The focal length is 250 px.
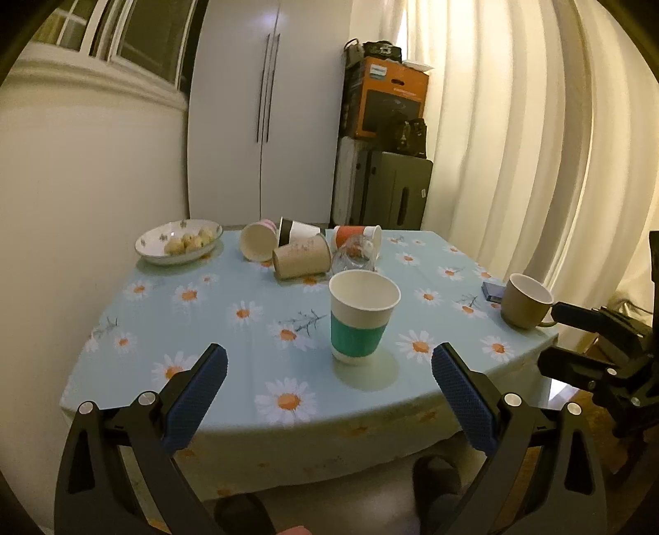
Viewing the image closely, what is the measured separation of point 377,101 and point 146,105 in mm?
1208

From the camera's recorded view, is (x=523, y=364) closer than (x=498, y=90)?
Yes

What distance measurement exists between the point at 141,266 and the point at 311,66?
1576 millimetres

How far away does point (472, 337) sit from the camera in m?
0.333

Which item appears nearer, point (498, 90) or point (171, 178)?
point (498, 90)

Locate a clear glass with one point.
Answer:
(355, 255)

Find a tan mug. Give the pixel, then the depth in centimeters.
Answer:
[525,301], 32.2 centimeters

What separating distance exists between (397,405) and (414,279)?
0.284 metres

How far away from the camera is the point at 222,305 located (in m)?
0.346

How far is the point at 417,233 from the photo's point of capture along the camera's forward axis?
28.08 inches

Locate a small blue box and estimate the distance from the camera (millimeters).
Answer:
[492, 291], 434 millimeters

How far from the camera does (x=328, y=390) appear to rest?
244 millimetres

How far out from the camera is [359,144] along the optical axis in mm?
1379

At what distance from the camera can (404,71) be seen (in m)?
1.104

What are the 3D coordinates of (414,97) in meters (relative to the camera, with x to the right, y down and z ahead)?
(0.504, -1.081, 1.210)

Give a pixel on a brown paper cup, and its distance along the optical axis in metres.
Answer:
[301, 255], 0.405 metres

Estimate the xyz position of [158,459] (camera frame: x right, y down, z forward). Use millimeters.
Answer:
(-44, 47, 40)

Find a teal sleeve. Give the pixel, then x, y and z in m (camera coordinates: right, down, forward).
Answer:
(358, 339), at (0.028, 0.065, 0.253)

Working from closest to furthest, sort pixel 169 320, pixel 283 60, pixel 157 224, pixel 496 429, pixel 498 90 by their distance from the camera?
pixel 496 429 → pixel 169 320 → pixel 498 90 → pixel 157 224 → pixel 283 60

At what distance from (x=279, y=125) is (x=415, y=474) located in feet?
5.898

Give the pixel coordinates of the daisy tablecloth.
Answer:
[231, 312]

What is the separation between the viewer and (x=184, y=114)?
1178 millimetres

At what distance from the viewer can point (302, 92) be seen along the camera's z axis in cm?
131.0
